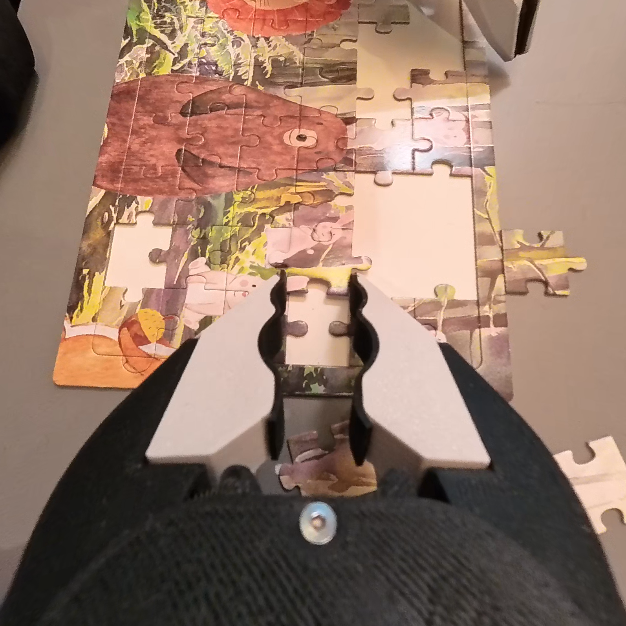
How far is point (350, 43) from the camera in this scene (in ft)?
0.604

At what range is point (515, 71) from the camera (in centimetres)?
17.7

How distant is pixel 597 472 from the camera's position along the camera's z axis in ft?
0.457

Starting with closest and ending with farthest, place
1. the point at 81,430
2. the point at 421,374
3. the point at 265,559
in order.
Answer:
1. the point at 265,559
2. the point at 421,374
3. the point at 81,430

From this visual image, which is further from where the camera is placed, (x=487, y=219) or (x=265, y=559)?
(x=487, y=219)

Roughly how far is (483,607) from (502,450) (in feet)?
0.097

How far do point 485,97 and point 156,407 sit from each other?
0.222 meters

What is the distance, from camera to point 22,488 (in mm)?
147

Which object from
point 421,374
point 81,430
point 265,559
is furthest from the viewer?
point 81,430

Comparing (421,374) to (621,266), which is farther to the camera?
(621,266)

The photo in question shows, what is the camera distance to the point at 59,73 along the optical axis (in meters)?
0.186

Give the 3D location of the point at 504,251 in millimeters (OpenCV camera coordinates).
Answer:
(99, -32, 159)

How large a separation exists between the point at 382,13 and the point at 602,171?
157mm

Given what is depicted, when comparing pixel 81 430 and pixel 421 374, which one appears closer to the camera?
pixel 421 374

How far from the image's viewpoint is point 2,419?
0.503ft

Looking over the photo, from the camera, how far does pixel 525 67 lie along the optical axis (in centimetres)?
17.7

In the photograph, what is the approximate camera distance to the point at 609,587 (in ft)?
0.154

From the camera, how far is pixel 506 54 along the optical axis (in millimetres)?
166

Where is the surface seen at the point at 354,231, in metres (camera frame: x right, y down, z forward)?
(0.022, -0.043, 0.163)

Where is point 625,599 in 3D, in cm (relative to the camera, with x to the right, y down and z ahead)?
(12.9, 11.8, 13.1)

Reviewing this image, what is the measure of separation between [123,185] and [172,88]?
0.066 metres

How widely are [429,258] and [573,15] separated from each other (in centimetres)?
18.3

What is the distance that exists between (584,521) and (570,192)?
174 millimetres
